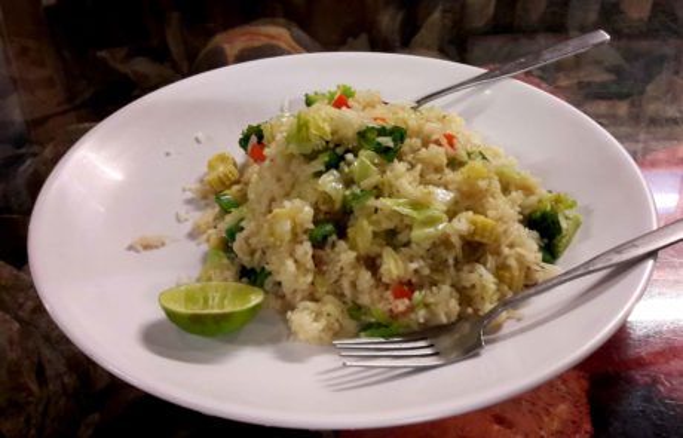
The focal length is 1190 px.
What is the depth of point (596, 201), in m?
0.52
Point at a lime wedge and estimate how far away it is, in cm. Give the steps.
Pixel: (211, 306)
Edges: (162, 308), (260, 305)
Apparent size = √((260 - 162)² + (308 - 305)²) = 98 px
Actual size ≈ 3.8 cm
Depth = focal length × actual size / apparent size = 1190 × 3.8 / 98 = 46.1 cm
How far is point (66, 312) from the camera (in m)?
0.45
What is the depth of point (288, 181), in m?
0.51
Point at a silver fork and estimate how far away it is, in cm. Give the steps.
Pixel: (524, 63)
Edges: (416, 103), (608, 34)
Apparent size = √((608 - 416)² + (103 - 34)²) = 204 px
Actual size ≈ 10.2 cm
Depth = focal length × actual size / apparent size = 1190 × 10.2 / 204 = 59.5 cm
